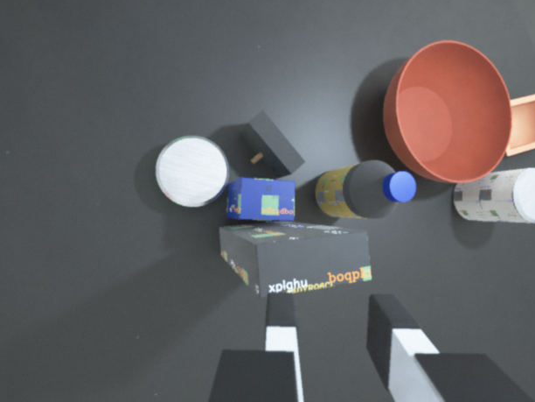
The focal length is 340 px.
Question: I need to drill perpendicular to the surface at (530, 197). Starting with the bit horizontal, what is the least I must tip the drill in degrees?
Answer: 90 degrees

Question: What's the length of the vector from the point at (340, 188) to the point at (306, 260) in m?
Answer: 0.170 m

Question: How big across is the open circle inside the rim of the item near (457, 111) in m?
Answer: 0.191 m

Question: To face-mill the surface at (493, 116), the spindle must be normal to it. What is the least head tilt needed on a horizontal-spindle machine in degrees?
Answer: 14 degrees

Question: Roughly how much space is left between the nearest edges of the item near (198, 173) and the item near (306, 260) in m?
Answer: 0.034 m

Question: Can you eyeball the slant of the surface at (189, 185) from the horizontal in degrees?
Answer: 0 degrees

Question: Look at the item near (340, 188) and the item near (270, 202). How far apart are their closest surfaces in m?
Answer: 0.058 m

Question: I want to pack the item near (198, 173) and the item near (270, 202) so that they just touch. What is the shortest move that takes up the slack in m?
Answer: 0.005 m

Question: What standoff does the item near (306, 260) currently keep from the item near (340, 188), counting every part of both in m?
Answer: 0.052 m

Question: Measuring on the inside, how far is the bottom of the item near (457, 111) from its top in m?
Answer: 0.073 m

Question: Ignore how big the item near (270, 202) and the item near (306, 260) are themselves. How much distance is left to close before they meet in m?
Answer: 0.004 m

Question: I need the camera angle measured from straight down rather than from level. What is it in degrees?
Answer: 14 degrees

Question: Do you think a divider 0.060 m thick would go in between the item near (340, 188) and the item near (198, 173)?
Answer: yes

